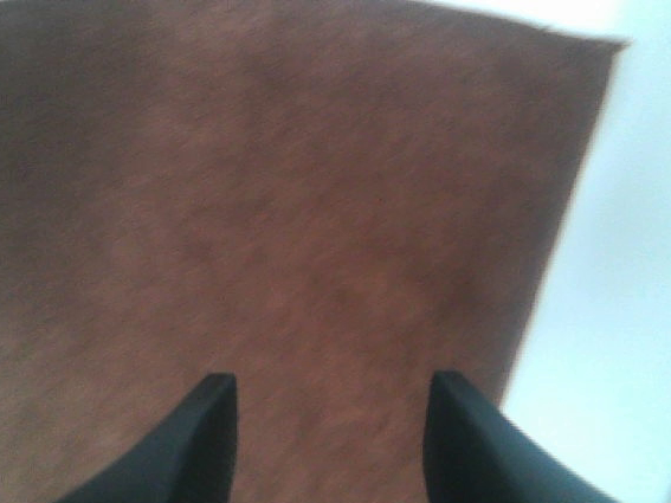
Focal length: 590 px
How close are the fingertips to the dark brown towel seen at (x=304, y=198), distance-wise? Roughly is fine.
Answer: The dark brown towel lies roughly 177 millimeters from the fingertips.
